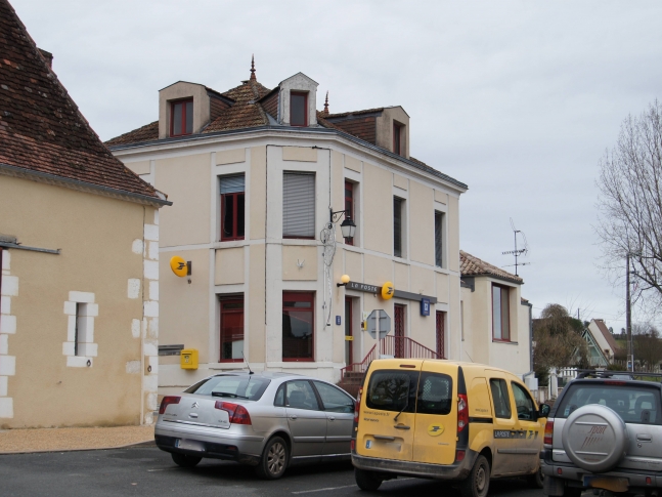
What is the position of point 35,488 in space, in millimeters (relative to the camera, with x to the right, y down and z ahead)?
(-3468, 2808, 10693)

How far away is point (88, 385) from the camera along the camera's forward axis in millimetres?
18736

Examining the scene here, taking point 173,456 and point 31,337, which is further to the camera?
point 31,337

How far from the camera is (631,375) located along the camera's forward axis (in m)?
11.5

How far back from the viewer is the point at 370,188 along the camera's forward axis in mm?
28113

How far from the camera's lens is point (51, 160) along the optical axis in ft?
61.3

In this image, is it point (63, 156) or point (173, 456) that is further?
point (63, 156)

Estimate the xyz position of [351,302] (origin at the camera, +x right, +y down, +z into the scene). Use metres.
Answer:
(0.61, 1.62, 27.31)

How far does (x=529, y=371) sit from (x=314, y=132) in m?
17.8

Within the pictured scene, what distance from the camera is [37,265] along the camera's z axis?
59.2ft

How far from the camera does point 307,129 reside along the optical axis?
26.0 m

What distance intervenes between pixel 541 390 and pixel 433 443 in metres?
29.7

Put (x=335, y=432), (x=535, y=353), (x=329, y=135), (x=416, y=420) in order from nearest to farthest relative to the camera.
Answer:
(x=416, y=420) → (x=335, y=432) → (x=329, y=135) → (x=535, y=353)

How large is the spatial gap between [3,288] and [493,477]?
1009 cm

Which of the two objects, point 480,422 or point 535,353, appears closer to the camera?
point 480,422

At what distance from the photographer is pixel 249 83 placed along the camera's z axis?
30.3 m

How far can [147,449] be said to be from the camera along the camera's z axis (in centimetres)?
1586

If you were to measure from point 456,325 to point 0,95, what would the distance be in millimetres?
18849

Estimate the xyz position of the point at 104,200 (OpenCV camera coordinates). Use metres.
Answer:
(-4.86, -1.03, 19.61)

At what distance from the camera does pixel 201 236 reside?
2691cm

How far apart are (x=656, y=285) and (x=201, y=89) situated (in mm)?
23282

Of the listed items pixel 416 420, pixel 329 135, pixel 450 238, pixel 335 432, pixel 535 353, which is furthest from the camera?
pixel 535 353

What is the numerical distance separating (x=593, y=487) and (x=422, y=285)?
20.0 meters
